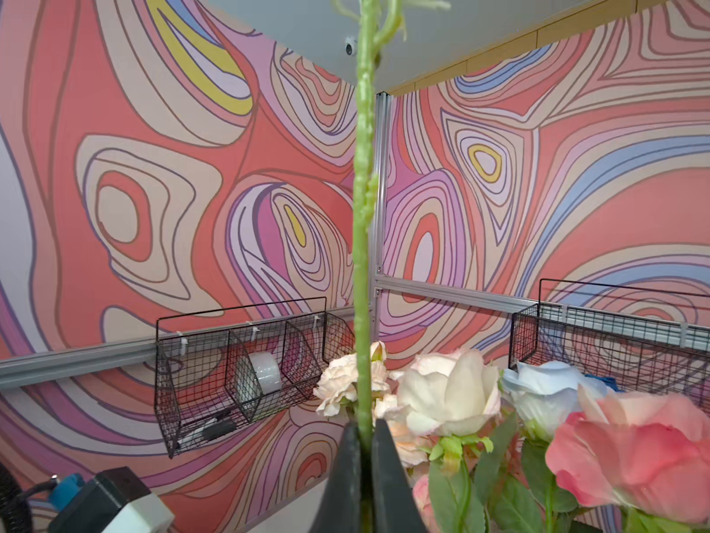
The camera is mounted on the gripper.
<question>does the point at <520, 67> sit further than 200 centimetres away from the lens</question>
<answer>No</answer>
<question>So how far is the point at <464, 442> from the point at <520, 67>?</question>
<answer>72.2 centimetres</answer>
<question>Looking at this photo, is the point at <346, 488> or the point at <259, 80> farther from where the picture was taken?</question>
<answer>The point at <259, 80></answer>
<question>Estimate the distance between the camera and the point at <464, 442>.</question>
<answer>19.8 centimetres</answer>
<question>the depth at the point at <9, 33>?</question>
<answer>38.6 centimetres</answer>
